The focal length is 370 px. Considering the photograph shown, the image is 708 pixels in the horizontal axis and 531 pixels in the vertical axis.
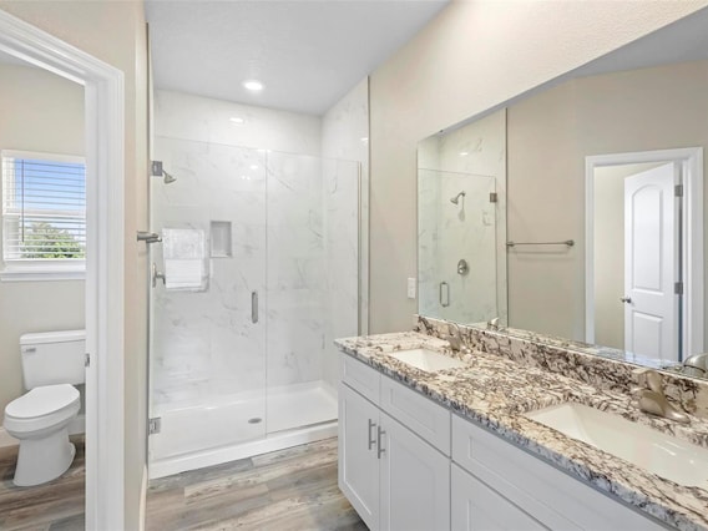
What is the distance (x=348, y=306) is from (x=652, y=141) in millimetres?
2287

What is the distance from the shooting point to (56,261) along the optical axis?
8.52 ft

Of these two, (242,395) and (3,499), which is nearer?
(3,499)

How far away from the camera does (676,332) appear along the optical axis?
111 cm

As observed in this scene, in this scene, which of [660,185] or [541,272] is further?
[541,272]

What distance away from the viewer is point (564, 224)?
1.44 m

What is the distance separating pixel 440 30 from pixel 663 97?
127 cm

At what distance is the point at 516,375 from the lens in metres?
1.37

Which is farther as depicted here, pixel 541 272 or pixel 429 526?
pixel 541 272

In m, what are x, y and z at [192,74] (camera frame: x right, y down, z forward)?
(-1.16, -1.38, 2.71)

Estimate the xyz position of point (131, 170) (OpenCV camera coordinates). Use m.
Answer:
(-0.88, -0.38, 1.50)

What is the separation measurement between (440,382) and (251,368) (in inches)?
91.3

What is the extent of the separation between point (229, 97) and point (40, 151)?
54.4 inches

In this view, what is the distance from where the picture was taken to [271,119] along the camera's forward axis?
3.38m

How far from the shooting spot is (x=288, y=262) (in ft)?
10.6

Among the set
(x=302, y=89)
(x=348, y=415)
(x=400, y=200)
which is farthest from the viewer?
(x=302, y=89)

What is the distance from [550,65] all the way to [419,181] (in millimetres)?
901

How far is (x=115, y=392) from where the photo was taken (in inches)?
56.1

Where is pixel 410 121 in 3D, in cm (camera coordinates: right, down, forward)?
(35, -89, 231)

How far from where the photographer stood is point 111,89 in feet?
4.58

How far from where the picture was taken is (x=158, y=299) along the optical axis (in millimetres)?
2787

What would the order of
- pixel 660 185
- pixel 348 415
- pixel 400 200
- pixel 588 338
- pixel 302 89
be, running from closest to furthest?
1. pixel 660 185
2. pixel 588 338
3. pixel 348 415
4. pixel 400 200
5. pixel 302 89

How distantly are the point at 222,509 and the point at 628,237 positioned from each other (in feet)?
7.20
